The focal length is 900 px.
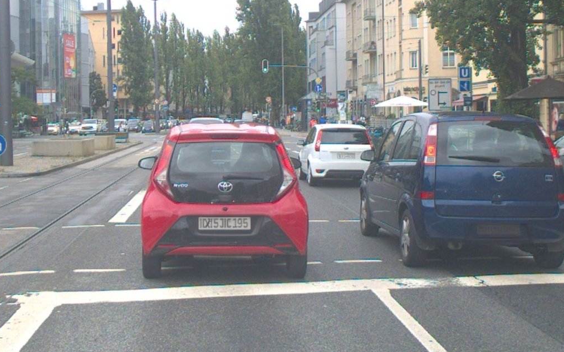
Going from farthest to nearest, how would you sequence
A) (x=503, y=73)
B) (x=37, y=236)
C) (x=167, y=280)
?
(x=503, y=73) → (x=37, y=236) → (x=167, y=280)

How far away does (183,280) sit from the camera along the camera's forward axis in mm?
8487

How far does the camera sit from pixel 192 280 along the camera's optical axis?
8.44 m

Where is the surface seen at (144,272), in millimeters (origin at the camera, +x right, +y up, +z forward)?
(-1287, -856, 8434)

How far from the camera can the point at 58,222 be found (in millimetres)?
13467

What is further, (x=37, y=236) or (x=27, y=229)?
(x=27, y=229)

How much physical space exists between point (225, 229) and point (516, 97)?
31.2 meters

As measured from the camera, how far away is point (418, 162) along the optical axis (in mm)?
9435

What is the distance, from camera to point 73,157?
35364mm

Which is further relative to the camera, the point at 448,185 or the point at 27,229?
the point at 27,229

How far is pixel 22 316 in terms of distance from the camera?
22.7 feet

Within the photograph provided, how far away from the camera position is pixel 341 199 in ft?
59.0

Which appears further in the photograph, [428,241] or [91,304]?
[428,241]

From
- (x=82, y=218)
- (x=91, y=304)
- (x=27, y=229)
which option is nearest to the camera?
(x=91, y=304)

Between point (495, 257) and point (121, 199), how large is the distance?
888 cm

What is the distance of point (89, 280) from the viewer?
27.7 feet

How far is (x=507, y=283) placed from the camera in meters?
8.74

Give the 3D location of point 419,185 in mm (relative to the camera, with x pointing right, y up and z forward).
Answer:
(1401, -89, 9305)

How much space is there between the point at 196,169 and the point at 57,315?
6.46 feet

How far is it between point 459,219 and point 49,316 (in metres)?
4.11

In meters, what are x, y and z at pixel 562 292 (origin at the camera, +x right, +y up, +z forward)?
(2.53, -1.00, 8.35)

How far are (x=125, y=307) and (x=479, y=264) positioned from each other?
11.5 ft

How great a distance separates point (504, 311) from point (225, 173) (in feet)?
8.61
